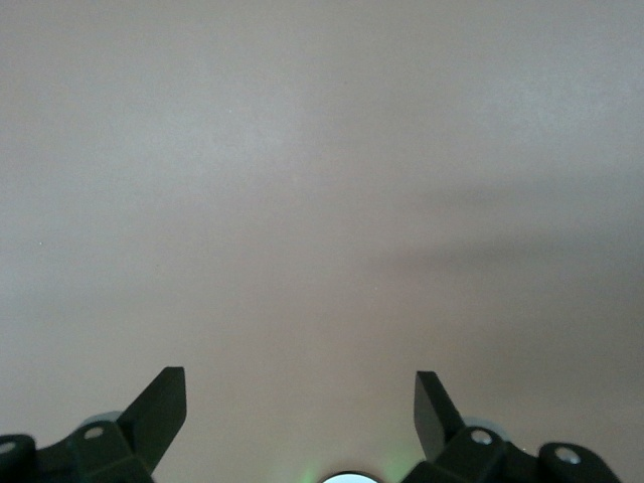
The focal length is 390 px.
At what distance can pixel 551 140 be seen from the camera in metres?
0.550

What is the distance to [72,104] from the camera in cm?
57.7

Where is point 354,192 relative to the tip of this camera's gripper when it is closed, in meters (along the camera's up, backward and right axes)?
(0.141, -0.417, 0.054)

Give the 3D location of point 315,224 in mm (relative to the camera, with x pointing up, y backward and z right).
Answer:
(32, -595, -15)

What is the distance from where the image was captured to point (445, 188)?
1.880 ft

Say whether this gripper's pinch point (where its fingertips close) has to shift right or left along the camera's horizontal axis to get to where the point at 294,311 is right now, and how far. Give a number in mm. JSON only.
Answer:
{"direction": "left", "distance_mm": 39}

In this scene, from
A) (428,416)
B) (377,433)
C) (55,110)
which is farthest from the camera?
(377,433)

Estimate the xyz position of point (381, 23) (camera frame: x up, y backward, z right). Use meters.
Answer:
(0.305, -0.532, 0.078)

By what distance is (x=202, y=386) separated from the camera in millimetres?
663

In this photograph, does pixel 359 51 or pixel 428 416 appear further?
pixel 359 51

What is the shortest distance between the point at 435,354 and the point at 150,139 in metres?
0.555

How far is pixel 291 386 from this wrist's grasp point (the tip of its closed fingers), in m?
0.521

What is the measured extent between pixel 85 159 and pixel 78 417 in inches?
17.88

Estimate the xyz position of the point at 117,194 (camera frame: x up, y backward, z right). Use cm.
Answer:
(7.9, -60.2, -32.3)

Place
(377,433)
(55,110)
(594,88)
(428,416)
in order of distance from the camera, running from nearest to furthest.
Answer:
(428,416) < (594,88) < (55,110) < (377,433)

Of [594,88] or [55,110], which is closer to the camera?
[594,88]

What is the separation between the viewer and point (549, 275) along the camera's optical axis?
59.0 centimetres

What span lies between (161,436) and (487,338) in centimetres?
58.4

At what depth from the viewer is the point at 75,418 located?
690 mm

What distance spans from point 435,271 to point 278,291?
0.247m

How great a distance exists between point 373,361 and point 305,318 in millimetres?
133

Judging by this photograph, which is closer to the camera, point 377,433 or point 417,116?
point 417,116

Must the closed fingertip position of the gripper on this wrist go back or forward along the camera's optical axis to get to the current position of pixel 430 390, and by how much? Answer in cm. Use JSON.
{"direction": "back", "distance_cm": 3.1}

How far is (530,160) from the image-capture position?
55.8 centimetres

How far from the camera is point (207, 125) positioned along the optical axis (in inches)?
22.57

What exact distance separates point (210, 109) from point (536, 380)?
662 millimetres

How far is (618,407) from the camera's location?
0.626m
